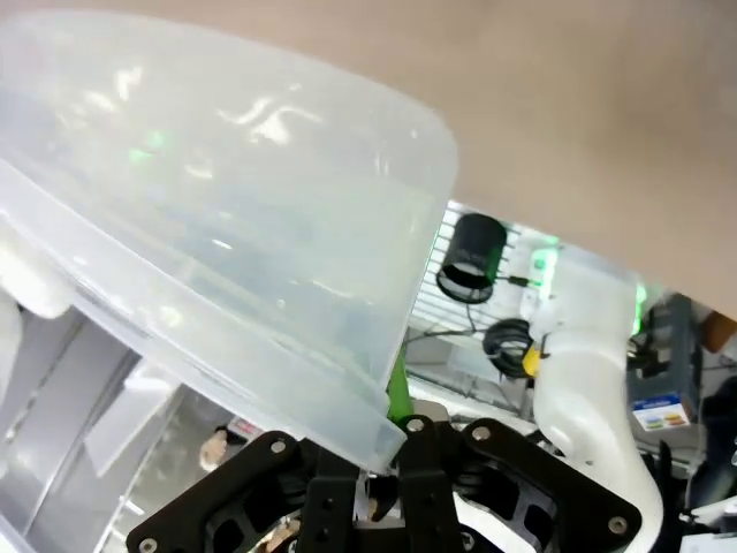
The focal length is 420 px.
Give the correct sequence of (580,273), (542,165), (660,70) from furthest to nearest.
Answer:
1. (580,273)
2. (542,165)
3. (660,70)

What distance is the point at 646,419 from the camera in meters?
1.37

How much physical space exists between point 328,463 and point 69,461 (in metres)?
3.46

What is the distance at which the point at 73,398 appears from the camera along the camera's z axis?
8.246 ft

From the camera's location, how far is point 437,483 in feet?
0.28

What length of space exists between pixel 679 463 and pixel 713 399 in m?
0.72

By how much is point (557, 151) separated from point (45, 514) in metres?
3.67

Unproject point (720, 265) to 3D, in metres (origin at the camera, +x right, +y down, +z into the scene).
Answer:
(0.329, -0.018, 0.300)

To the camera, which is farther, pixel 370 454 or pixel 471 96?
pixel 471 96

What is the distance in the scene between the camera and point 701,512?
44.38 inches

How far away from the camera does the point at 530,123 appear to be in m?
0.29

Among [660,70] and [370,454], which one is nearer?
[370,454]

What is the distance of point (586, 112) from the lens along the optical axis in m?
0.26

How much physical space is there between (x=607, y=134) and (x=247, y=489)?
0.32 meters

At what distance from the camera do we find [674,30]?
0.18 metres

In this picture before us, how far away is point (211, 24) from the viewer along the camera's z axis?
320 mm

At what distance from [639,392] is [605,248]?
140.9cm

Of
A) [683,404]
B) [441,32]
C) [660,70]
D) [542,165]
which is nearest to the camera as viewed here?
[660,70]

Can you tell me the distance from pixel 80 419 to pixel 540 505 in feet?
11.37

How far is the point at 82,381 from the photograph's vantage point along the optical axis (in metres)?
2.59

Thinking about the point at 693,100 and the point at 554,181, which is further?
the point at 554,181

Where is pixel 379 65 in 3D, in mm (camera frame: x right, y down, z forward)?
(4, -176, 304)

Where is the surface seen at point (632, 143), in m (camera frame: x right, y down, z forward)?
(0.198, -0.107, 0.265)
